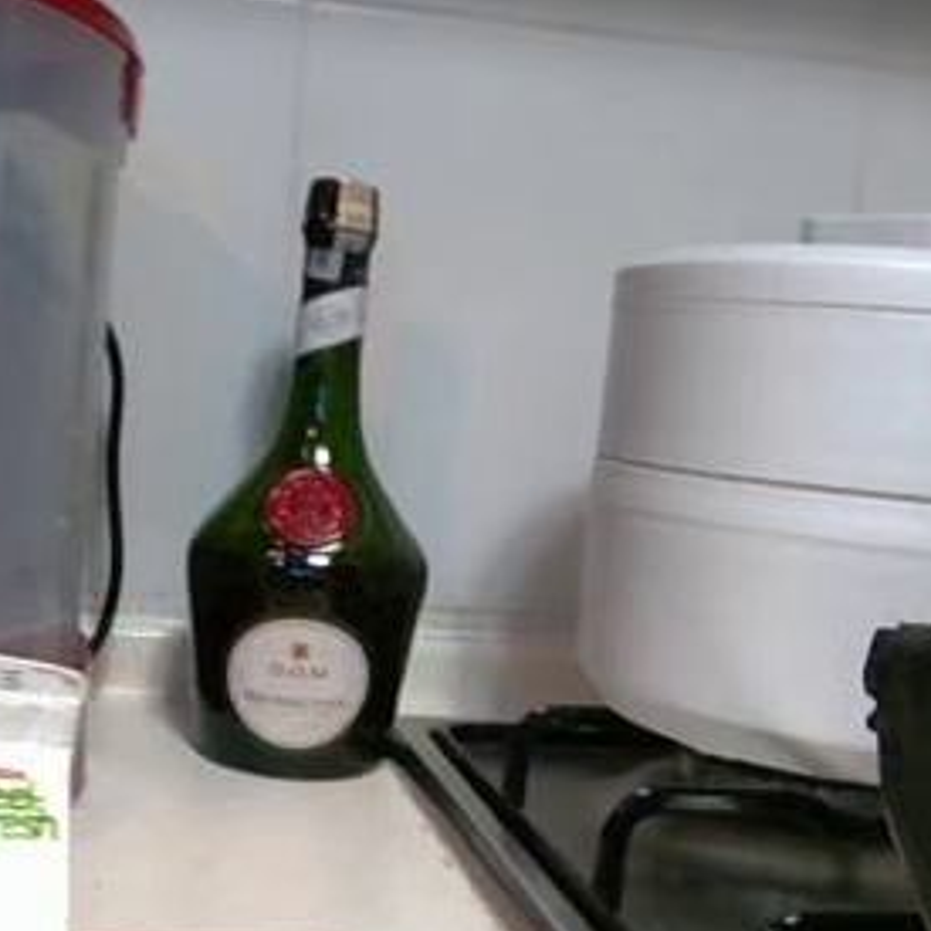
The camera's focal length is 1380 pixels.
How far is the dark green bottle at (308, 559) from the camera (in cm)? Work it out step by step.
Real size ≈ 23.3 cm
Endpoints: (308, 191), (308, 776)
Size in pixels = 776 - 191 = 585 px
Depth = focal length × real size / size in pixels = 1380 × 23.3 / 585 = 55.0 cm
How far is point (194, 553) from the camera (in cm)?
56.1
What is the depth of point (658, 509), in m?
0.47
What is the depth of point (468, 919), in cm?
42.2
